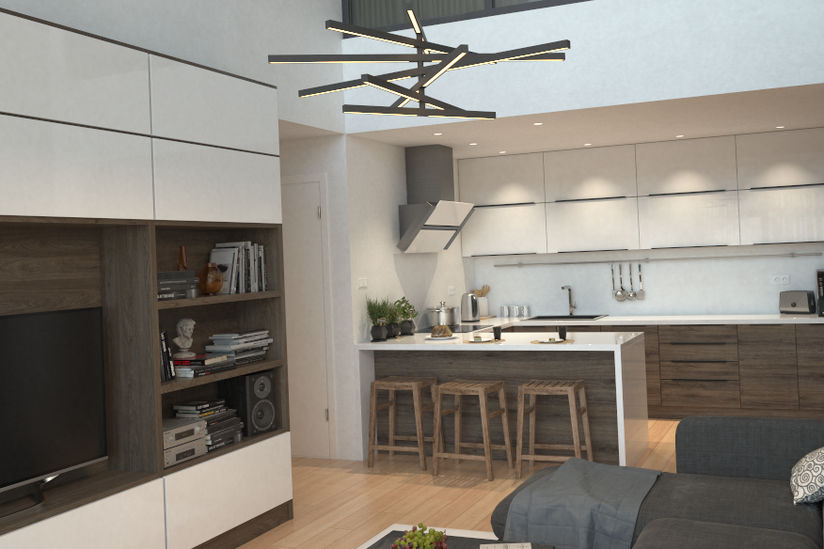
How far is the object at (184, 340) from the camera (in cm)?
435.3
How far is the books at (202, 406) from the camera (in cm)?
439.2
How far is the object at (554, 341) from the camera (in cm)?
573.3
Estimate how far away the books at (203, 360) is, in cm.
433.3
